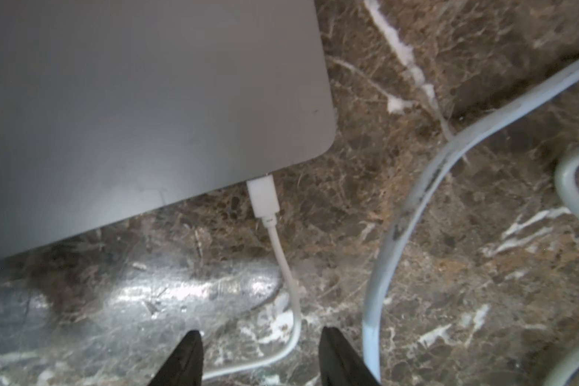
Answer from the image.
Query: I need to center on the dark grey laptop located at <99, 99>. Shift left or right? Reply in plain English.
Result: My answer: left.
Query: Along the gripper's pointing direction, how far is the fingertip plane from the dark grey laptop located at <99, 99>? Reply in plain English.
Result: 28 millimetres.
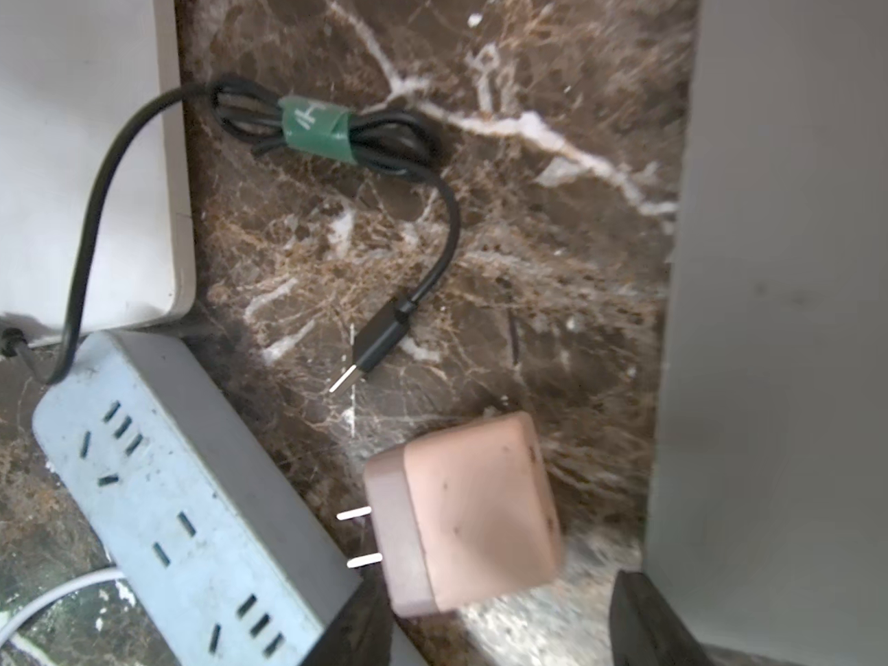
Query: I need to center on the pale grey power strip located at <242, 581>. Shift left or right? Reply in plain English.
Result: My answer: left.
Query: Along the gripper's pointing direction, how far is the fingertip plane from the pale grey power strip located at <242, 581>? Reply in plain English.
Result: 25 millimetres.
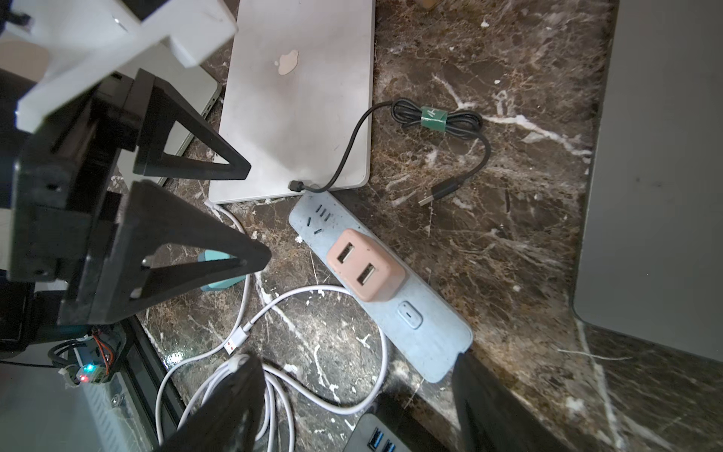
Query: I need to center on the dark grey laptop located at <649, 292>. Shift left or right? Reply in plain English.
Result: My answer: right.
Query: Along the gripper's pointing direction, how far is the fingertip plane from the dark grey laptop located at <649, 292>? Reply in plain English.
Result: 49 millimetres.
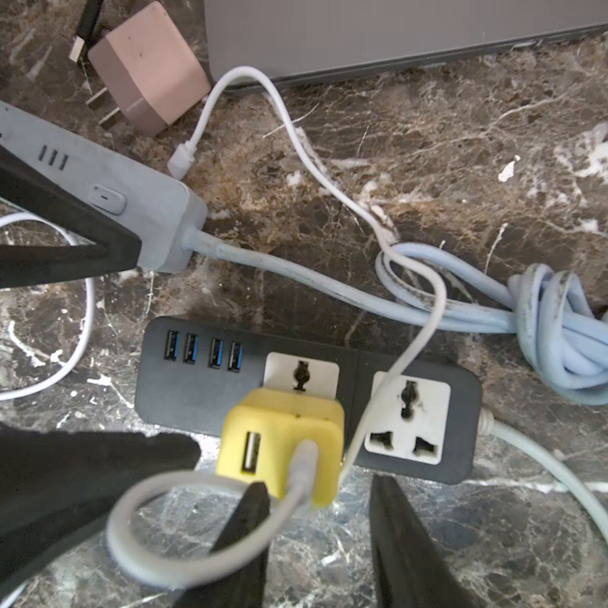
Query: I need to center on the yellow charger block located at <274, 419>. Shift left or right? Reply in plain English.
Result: My answer: left.
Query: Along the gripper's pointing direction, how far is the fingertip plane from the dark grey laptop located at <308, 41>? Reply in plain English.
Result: 151 millimetres.
